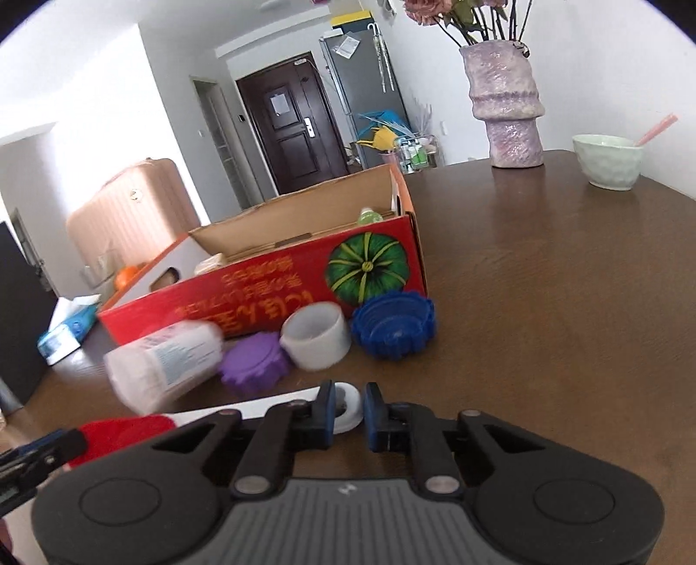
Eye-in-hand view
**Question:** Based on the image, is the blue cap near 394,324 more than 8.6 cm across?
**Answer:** no

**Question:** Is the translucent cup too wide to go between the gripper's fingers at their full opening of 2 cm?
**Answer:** yes

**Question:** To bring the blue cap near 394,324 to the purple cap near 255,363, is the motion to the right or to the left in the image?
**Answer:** left

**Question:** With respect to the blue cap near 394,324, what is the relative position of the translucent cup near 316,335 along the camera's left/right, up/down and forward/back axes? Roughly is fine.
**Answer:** 5 cm left, then 1 cm down, then 2 cm forward

